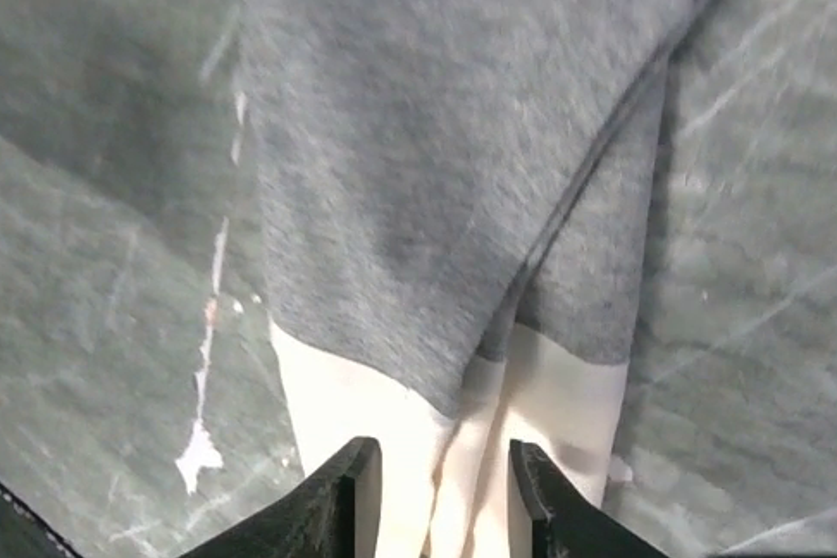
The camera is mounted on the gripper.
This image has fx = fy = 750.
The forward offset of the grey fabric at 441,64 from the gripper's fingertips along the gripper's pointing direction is 4.4 cm.
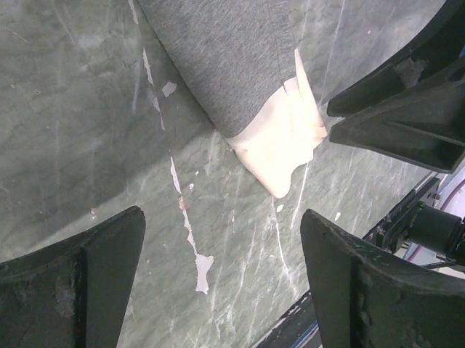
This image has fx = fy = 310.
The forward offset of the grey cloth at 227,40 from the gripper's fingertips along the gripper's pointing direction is 7.7 cm.
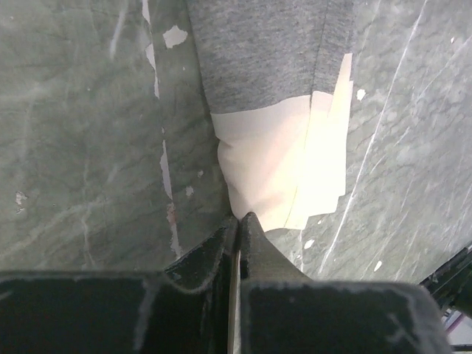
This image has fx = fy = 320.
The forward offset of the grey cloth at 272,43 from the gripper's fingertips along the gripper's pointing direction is 4.2 cm.
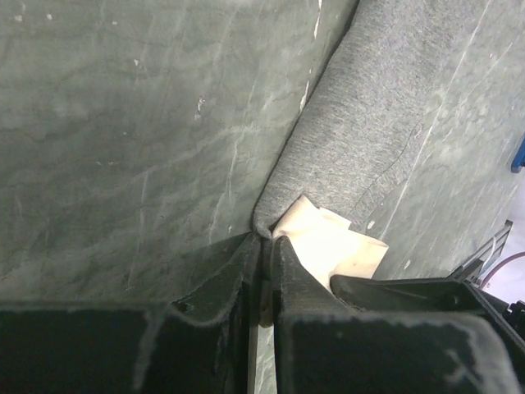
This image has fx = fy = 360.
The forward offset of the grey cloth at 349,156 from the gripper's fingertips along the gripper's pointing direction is 4.2 cm.
